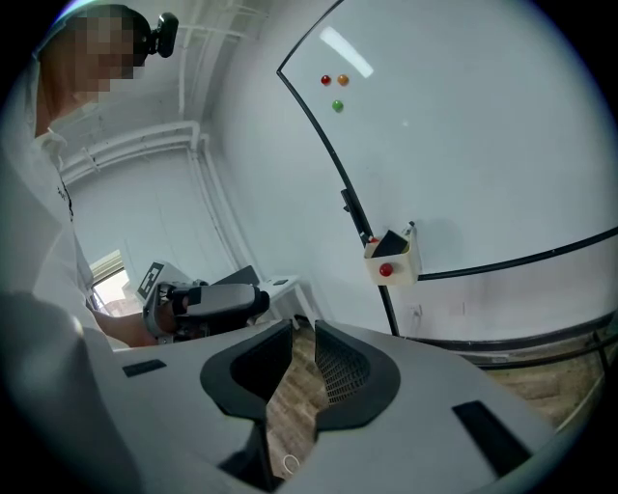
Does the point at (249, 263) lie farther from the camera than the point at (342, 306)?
yes
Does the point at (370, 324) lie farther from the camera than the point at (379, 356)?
yes
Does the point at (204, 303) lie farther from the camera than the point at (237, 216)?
no
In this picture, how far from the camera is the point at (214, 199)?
1.56 meters
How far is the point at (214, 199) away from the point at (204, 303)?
1.88 meters
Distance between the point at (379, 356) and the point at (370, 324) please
1.27 meters
